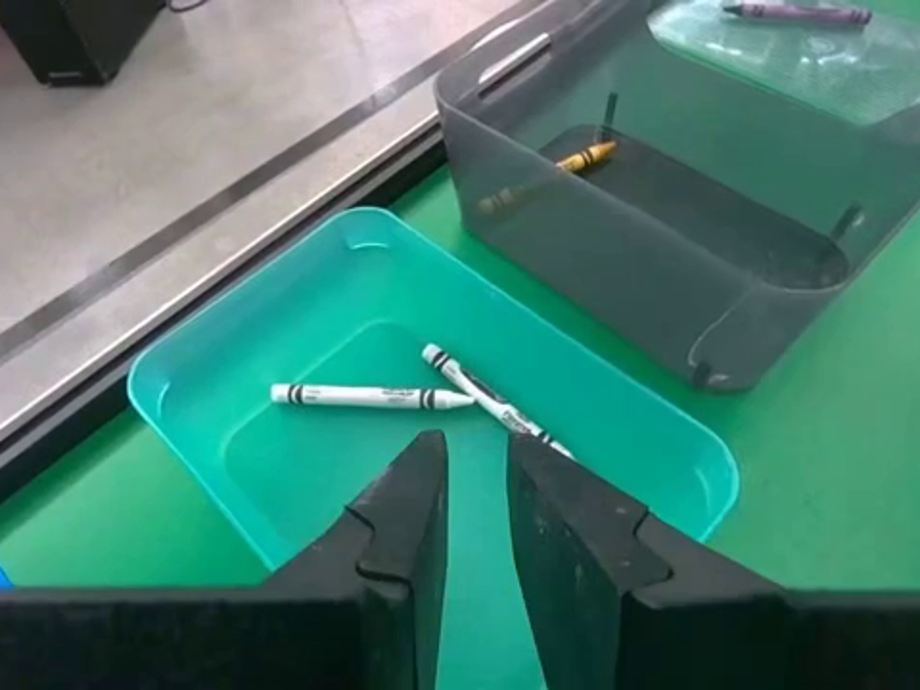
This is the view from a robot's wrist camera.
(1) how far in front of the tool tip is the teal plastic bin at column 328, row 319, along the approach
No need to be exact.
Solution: 18 centimetres forward.
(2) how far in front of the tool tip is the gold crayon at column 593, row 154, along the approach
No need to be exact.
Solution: 27 centimetres forward.
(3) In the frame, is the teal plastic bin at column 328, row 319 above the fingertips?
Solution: Yes.
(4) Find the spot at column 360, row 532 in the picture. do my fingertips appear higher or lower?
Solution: The fingertips are higher in the picture.
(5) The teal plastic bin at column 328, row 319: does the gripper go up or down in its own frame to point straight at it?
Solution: Shift down.
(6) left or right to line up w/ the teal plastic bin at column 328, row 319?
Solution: From what I can see, left.
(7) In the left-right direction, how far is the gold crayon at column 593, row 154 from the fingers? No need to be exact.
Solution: Probably 9 centimetres right.
